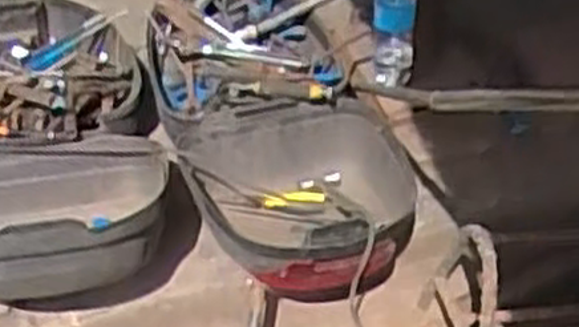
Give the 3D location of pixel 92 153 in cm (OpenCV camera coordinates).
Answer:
(-31.3, -1.5, 164.7)

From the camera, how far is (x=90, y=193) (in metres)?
1.630

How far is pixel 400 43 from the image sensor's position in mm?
1858

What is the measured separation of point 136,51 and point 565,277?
0.863 meters

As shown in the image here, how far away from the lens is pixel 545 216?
1.824 metres

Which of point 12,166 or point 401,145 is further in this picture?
point 401,145

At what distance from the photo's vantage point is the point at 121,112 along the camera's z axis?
5.731 feet

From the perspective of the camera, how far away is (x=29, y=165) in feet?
5.331

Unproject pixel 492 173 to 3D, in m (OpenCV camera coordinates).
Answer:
(0.388, 0.018, 1.846)

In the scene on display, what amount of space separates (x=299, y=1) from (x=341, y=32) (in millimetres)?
99

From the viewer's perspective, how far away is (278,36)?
1899mm

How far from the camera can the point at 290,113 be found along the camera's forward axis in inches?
68.53

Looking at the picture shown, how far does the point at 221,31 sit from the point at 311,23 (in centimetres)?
16.8

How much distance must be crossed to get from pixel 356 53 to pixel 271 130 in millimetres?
267

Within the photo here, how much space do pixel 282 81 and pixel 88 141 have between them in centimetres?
34.7

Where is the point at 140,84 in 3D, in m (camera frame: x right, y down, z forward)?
(-0.259, -0.139, 1.794)

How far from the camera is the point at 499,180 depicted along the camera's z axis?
183.1 cm

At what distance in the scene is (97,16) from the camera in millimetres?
1753

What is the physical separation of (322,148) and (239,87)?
0.180 meters
